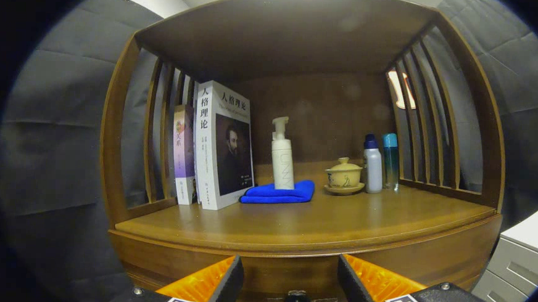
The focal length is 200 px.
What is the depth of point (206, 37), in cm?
27.3
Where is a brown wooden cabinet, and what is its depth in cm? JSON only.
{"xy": [307, 275], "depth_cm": 17.2}
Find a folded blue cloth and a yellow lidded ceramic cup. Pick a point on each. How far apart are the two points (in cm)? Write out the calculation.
Folded blue cloth: at (278, 193), depth ≈ 38.0 cm
Yellow lidded ceramic cup: at (344, 175), depth ≈ 39.3 cm
Offset across the image ≈ 13.6 cm
Depth offset = 39.3 − 38.0 = 1.3 cm
Straight-line distance = √(offset across the image² + depth offset²) = √(13.6² + 1.3²) = 13.7 cm
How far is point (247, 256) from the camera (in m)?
0.176
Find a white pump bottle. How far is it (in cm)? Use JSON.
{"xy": [282, 155], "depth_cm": 42.4}
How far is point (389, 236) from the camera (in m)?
0.174
